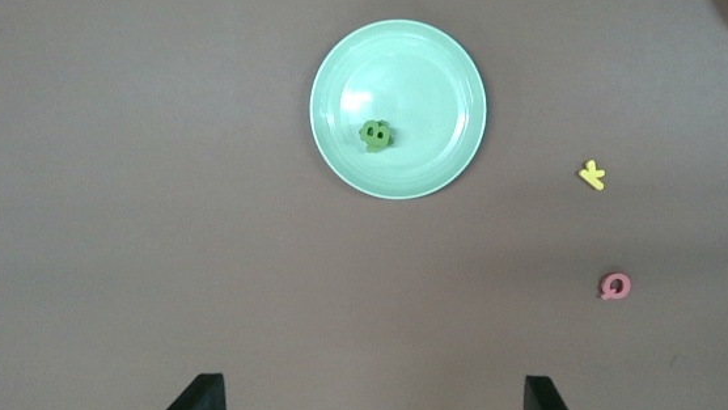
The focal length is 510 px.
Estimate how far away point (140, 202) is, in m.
0.621
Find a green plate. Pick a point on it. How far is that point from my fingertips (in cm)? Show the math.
Where the fingertips would meet: at (374, 404), depth ≈ 16.4 cm
Green plate: at (397, 72), depth ≈ 58.6 cm
Forward = object depth − fingertip depth = 58.6 − 16.4 = 42.2 cm
Right of the fingertips ≈ 0.0 cm
Down from the fingertips ≈ -22.4 cm
Distance = √(forward² + right² + down²) = √(42.2² + 0.0² + (-22.4)²) = 47.8 cm
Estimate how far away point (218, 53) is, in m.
0.590
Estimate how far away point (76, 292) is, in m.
0.641
